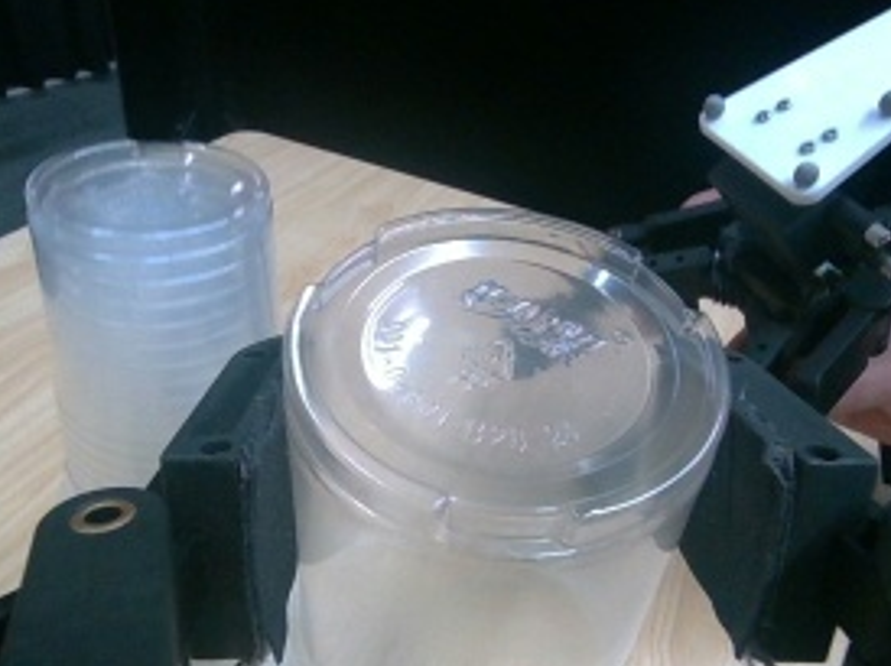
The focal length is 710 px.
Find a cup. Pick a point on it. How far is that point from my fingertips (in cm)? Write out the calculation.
Where the fingertips would meet: pixel (479, 414), depth ≈ 11.4 cm
Cup: pixel (508, 391), depth ≈ 8.7 cm
Ahead = object depth - fingertip depth = 8.7 - 11.4 = -2.7 cm
Right of the fingertips ≈ 0.1 cm
Down from the fingertips ≈ -0.5 cm
Distance = √(ahead² + right² + down²) = √((-2.7)² + 0.1² + (-0.5)²) = 2.7 cm
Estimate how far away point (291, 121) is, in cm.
132.4
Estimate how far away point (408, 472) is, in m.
0.077
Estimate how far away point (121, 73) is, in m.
1.461
